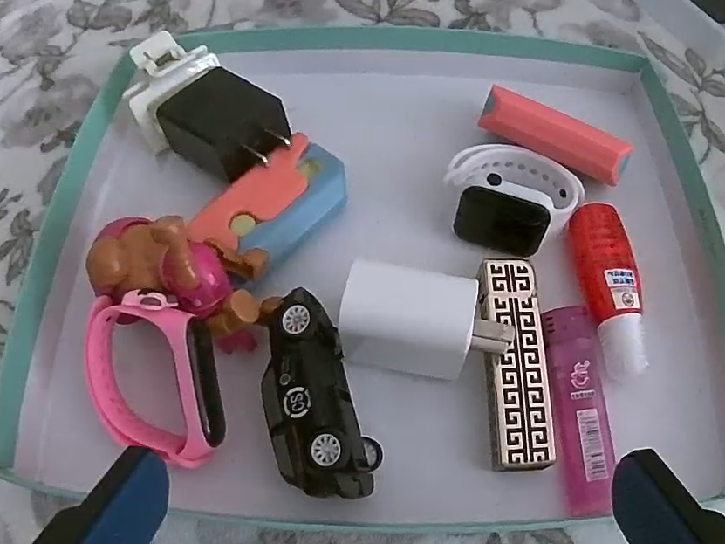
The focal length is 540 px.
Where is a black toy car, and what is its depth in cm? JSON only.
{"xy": [314, 393], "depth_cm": 16.8}
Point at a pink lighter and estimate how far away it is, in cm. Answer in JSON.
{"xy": [585, 421], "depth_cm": 18.5}
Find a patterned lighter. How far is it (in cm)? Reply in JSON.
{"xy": [515, 367], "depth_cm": 18.9}
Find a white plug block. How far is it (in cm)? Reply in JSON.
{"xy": [406, 324], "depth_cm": 16.9}
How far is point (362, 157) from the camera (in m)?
0.252
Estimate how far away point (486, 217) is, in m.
0.213
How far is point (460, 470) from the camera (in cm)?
18.8
